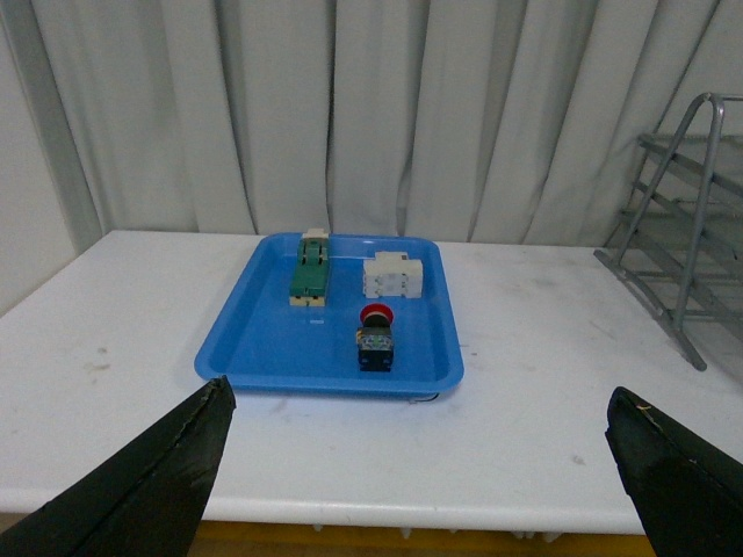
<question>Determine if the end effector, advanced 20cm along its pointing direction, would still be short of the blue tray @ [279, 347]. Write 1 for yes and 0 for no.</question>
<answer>1</answer>
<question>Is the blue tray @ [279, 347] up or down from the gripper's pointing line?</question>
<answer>down</answer>
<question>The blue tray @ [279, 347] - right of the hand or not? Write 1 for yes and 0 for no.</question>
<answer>0</answer>
